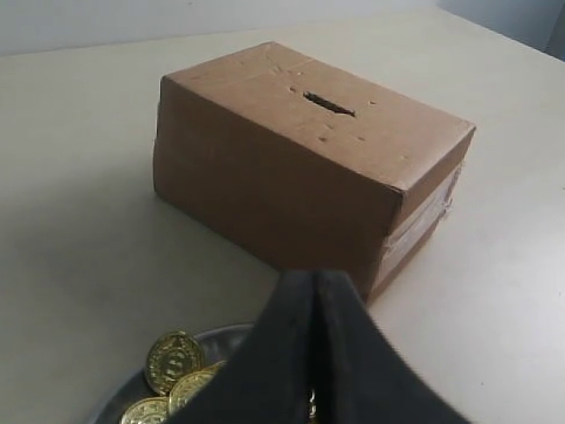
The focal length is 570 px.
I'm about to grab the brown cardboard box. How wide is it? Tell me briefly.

roughly 22.4 cm

